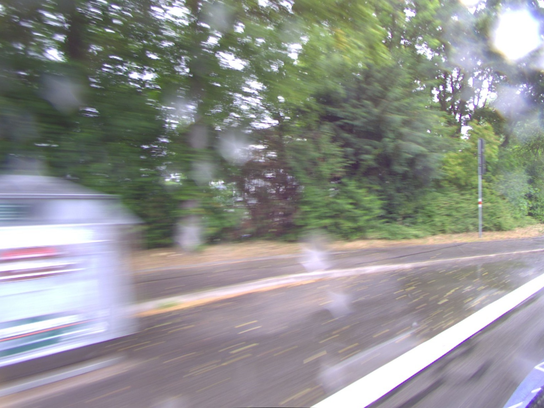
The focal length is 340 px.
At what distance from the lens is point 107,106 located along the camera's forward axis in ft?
19.2

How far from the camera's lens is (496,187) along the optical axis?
1429 cm

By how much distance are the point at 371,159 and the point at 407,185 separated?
2365 mm

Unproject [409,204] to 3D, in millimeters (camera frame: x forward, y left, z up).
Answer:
(11200, -4588, 0)

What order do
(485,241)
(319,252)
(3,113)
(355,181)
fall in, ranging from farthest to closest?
1. (485,241)
2. (355,181)
3. (319,252)
4. (3,113)

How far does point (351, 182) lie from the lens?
9.56 metres

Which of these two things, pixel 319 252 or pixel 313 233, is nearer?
pixel 319 252

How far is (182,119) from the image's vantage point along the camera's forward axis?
6582 millimetres

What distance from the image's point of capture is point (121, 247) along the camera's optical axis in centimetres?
710

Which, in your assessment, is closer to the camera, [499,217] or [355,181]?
[355,181]

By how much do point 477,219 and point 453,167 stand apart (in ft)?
8.67

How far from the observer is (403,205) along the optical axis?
11.2m

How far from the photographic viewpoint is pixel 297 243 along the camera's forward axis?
8.91 meters

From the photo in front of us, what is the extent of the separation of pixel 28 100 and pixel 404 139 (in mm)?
9701

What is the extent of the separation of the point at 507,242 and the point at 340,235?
240 inches

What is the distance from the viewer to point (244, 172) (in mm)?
10998

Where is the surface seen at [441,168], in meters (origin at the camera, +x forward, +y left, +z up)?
(12.26, -6.20, 1.26)

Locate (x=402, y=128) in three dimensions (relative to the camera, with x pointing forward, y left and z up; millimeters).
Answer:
(10050, -3903, 2181)

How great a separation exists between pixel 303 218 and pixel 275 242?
103cm

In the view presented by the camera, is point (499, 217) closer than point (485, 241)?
No

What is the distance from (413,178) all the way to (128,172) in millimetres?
9141

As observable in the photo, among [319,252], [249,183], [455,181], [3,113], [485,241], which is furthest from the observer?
[455,181]

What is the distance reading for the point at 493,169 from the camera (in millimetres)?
14459
